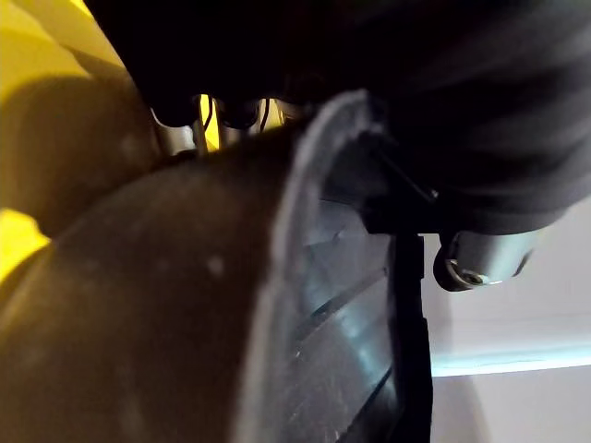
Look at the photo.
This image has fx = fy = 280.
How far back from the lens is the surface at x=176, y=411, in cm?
7.9 centimeters
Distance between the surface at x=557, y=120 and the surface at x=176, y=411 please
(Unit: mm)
139 millimeters
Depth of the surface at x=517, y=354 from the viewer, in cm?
58.1 centimeters
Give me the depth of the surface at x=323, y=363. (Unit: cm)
7.7 centimeters
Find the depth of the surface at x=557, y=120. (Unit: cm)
8.2 centimeters
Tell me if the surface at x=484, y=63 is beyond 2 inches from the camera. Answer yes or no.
yes
